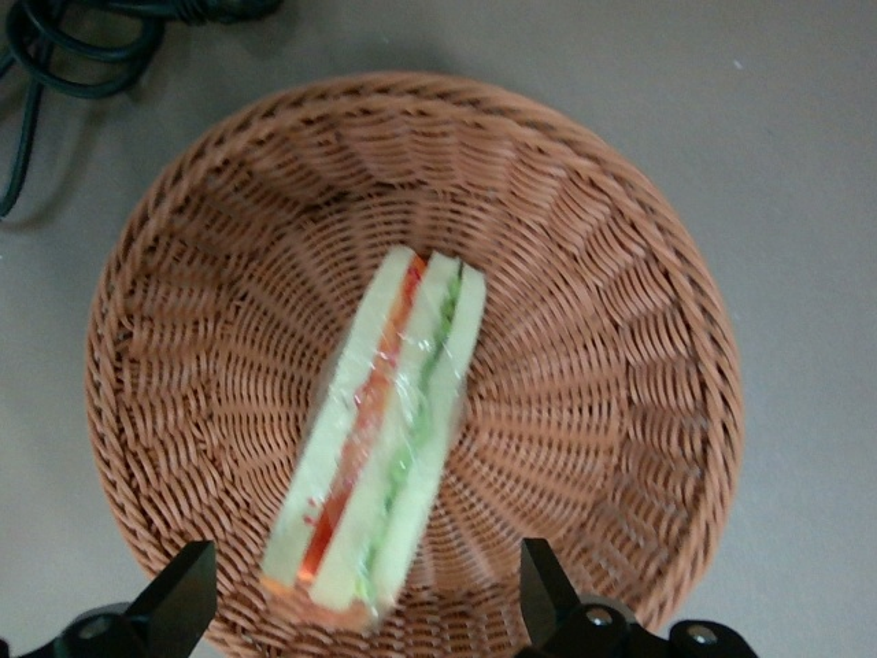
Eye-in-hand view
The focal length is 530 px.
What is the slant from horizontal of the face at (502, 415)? 3°.
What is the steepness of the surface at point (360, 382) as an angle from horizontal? 48°.
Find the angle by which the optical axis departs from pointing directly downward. 12°.
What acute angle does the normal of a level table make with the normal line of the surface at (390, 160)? 58°.
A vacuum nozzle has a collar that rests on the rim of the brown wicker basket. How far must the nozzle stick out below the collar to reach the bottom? 4.3 cm.
